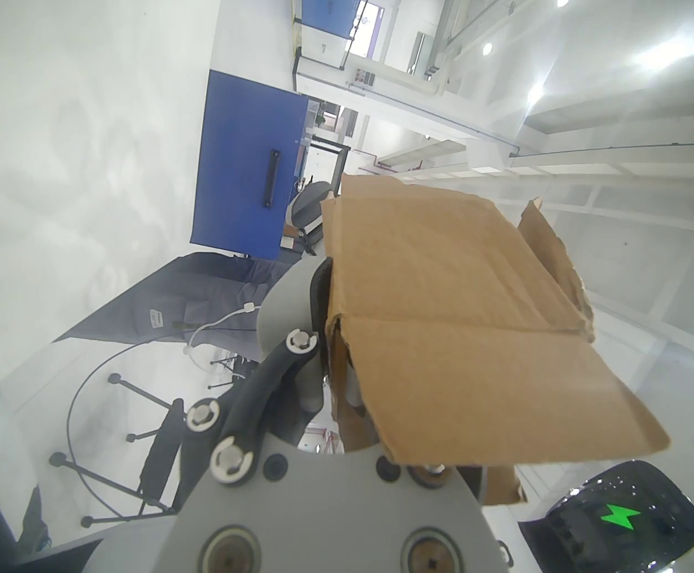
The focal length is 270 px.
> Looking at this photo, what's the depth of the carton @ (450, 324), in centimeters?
9.0 cm
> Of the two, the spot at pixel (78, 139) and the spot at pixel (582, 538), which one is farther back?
The spot at pixel (582, 538)
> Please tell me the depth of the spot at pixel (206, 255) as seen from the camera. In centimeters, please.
103.3 cm
